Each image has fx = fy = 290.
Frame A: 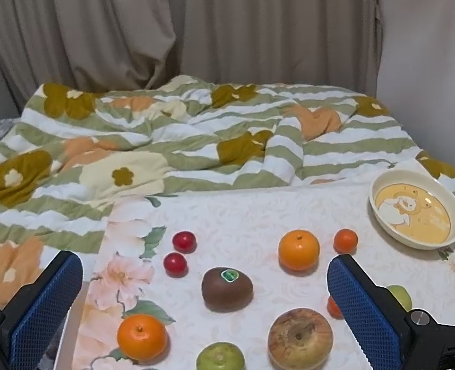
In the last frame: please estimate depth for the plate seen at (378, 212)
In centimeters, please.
42.2
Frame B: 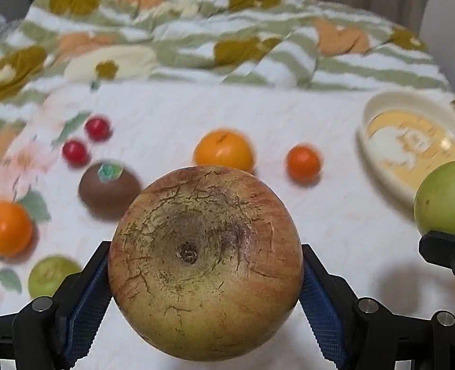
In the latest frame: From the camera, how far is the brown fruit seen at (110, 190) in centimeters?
24.5
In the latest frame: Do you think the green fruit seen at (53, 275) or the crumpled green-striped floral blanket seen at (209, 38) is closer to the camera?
green fruit
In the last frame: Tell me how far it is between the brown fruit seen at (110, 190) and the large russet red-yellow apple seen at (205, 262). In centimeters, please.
19.1
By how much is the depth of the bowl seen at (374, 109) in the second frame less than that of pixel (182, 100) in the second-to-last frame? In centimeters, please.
88.4
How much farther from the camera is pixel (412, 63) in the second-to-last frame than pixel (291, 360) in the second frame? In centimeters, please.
86.4
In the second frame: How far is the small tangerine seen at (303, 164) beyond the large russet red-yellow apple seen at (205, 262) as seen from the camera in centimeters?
18.8
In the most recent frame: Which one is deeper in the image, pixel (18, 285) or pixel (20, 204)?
pixel (20, 204)
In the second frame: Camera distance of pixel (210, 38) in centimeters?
78.1
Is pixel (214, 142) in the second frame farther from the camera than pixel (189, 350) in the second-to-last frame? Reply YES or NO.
NO
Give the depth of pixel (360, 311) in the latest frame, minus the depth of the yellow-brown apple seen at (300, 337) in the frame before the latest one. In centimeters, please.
-19.0
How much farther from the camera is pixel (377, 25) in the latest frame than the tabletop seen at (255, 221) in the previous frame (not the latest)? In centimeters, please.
43.3
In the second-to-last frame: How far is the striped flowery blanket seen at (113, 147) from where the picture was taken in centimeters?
95.6
